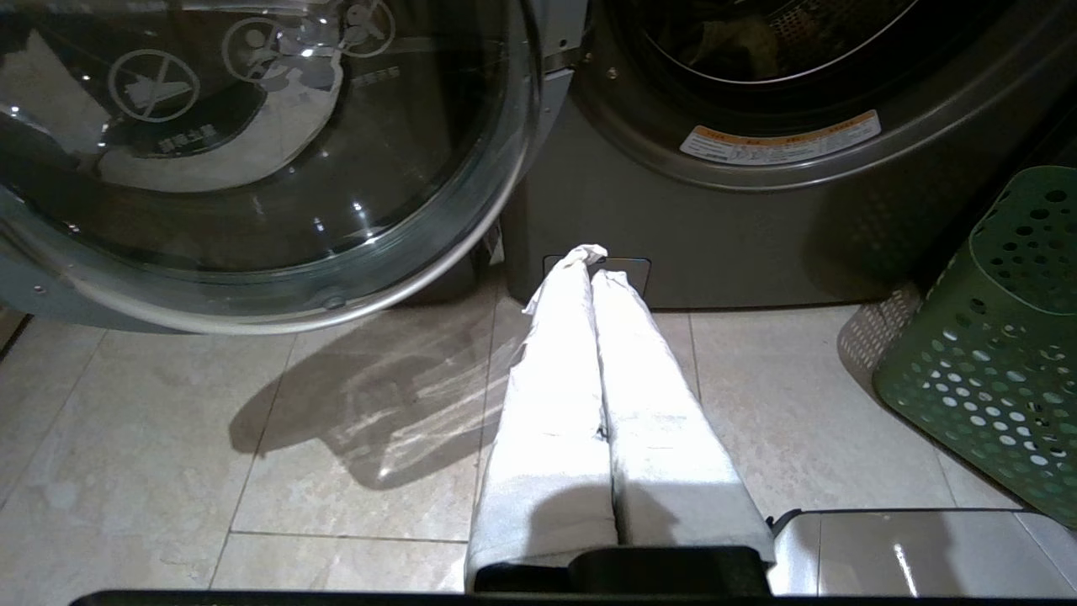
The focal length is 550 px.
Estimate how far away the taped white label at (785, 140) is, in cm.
66.5
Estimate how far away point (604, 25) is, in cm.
56.8
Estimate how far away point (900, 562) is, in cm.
46.3
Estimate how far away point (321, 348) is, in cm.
90.0
